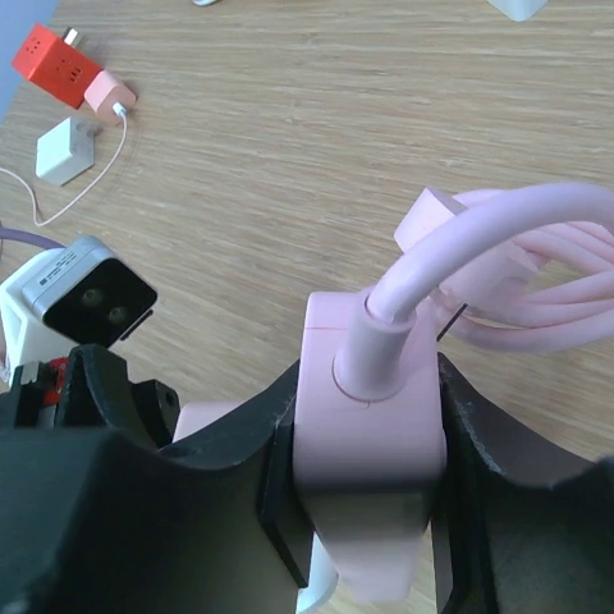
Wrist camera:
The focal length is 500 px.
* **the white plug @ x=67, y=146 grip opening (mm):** 65
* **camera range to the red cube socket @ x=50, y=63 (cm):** 54.6
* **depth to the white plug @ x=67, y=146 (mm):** 526
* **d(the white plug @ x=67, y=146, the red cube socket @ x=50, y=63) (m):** 0.106
